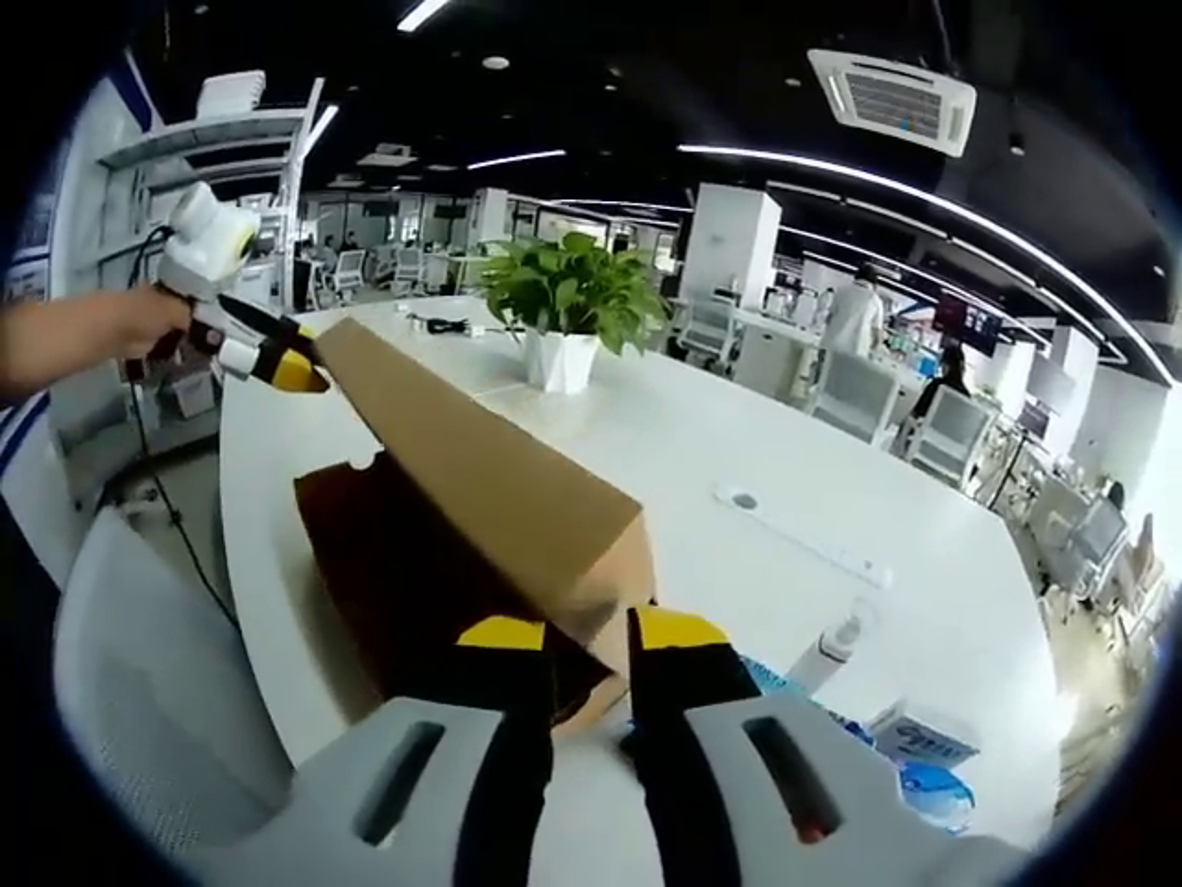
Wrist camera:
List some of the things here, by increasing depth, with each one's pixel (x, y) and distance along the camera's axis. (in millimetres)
white bottle: [835, 645]; 209 mm
green potted plant: [571, 296]; 634 mm
white office chair: [854, 394]; 1685 mm
white office chair: [710, 326]; 3190 mm
white office chair: [348, 278]; 4342 mm
white office chair: [407, 279]; 5019 mm

